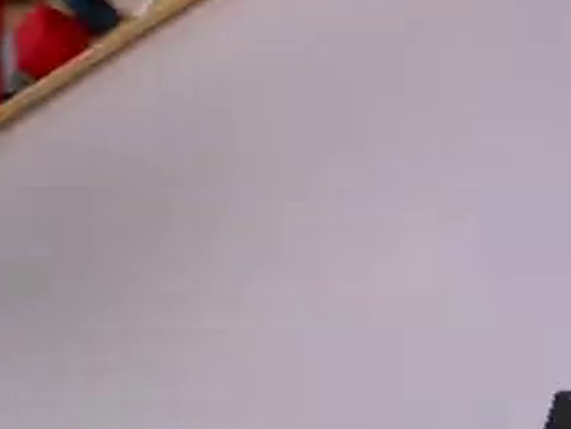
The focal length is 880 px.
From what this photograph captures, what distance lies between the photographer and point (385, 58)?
40.9 centimetres

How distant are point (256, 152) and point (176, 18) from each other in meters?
0.11

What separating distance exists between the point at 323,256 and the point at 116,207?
0.11 m

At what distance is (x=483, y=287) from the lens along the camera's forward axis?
1.109 feet

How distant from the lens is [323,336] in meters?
0.35

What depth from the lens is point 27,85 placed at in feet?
1.52

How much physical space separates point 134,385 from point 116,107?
0.16 metres

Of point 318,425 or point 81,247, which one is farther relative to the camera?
point 81,247

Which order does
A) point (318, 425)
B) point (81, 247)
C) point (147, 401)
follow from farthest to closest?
point (81, 247), point (147, 401), point (318, 425)

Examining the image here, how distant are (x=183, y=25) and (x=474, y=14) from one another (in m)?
0.15

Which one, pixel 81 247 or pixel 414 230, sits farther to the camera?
pixel 81 247

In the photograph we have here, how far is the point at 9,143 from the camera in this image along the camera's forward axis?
463 millimetres

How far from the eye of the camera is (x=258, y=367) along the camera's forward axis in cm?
34.9

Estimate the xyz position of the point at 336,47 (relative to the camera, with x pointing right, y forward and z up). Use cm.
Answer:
(2.4, 42.2, 8.0)

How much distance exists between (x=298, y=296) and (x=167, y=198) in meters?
0.09

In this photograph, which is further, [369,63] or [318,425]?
[369,63]

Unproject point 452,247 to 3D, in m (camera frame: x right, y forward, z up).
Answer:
(0.061, 0.350, -0.012)

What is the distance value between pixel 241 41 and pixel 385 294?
164 millimetres

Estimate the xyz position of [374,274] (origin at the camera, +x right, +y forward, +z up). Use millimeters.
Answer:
(33, 355, -23)

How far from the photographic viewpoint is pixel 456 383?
32.3cm

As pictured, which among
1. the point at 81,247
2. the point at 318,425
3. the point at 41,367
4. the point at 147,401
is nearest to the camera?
the point at 318,425

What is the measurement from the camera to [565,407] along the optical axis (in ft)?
0.33

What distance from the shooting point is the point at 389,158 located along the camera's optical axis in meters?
0.38
